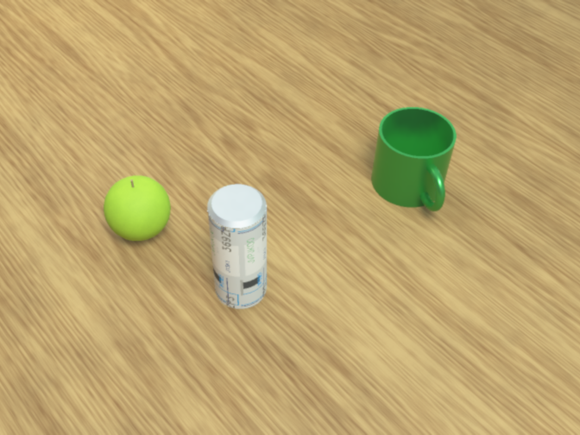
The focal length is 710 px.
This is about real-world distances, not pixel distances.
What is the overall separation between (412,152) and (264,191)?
7.36 inches

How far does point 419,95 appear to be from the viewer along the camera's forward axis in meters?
0.947

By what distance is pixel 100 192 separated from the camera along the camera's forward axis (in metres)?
0.817

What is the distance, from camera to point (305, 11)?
3.521 feet

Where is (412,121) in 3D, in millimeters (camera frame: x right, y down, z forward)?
(142, -111, 822)

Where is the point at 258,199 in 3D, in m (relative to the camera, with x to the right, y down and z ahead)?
(-0.028, -0.016, 0.633)

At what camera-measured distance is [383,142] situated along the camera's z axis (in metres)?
0.772

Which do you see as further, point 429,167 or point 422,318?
point 429,167

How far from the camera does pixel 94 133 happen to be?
88.4cm

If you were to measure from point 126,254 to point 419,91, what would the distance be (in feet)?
1.475

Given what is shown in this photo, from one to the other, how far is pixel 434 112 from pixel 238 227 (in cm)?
30.8

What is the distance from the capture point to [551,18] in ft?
3.519

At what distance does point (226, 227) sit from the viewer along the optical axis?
617 millimetres

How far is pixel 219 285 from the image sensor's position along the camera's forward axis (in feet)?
2.276

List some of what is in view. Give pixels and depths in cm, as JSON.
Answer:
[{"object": "can", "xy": [238, 245], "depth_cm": 63.4}, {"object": "mug", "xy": [412, 172], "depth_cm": 77.1}]

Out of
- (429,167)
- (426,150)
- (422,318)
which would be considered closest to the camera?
(422,318)

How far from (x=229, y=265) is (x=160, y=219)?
0.401 feet

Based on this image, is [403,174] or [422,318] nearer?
[422,318]
